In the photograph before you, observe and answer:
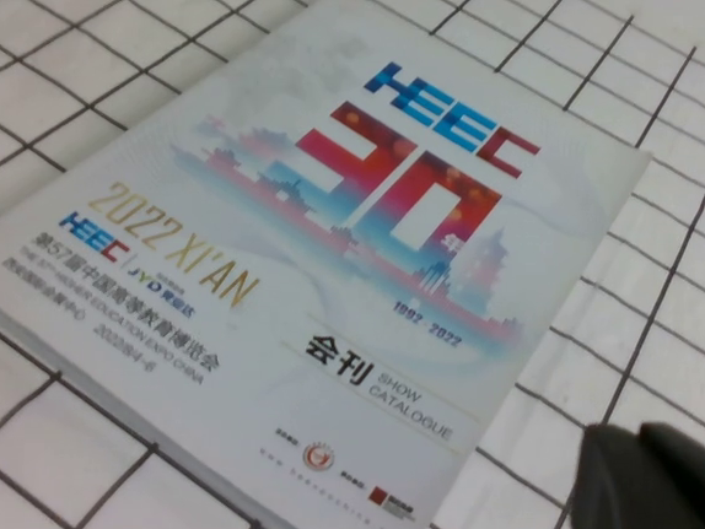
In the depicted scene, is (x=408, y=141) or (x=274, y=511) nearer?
(x=274, y=511)

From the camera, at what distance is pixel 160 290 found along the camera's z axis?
0.309 m

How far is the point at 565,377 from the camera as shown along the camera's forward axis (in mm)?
343

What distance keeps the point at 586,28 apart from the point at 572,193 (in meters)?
0.181

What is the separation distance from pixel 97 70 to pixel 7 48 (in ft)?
0.150

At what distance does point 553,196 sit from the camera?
0.401 m

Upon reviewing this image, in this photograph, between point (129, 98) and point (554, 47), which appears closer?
point (129, 98)

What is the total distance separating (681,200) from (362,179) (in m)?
0.196

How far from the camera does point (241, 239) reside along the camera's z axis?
33.4 centimetres

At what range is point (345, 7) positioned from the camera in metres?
0.462

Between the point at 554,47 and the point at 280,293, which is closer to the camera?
the point at 280,293

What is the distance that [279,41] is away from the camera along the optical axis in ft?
1.397

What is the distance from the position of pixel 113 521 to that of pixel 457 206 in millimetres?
217

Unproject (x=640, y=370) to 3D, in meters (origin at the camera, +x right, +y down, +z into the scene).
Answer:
(0.136, 0.050, 0.357)

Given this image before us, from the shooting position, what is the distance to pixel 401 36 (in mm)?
457

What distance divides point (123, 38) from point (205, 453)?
0.249 meters

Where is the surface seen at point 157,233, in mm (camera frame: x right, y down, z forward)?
(-85, -13, 326)

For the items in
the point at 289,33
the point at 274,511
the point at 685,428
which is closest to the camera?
the point at 274,511

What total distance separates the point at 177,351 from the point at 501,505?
0.469 ft

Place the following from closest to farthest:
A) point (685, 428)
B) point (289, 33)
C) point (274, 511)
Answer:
point (274, 511), point (685, 428), point (289, 33)

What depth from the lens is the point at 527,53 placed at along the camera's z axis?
49.6 cm

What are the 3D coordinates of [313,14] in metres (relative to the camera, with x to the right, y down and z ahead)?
(-0.023, -0.150, 0.449)

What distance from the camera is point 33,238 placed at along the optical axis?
0.310 metres
